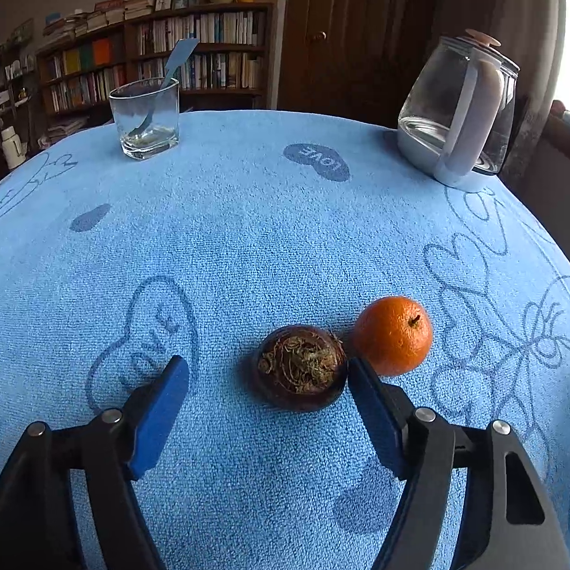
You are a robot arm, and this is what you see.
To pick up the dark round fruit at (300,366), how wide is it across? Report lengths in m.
about 0.041m

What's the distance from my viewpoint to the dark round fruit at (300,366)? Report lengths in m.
about 0.110m

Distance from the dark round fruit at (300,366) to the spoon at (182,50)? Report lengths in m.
about 0.251m

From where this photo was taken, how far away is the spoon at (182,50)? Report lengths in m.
about 0.169m

